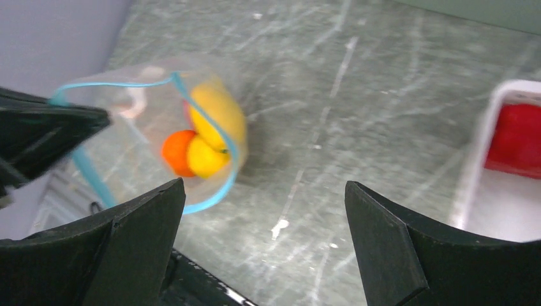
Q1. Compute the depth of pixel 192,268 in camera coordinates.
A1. 46.0 centimetres.

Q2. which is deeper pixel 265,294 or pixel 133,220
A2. Pixel 265,294.

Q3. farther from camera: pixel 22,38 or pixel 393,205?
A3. Pixel 22,38.

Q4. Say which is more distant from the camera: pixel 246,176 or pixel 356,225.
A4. Pixel 246,176.

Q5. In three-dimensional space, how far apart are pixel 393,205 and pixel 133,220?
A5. 9.5 centimetres.

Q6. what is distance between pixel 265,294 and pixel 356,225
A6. 33.9 centimetres.

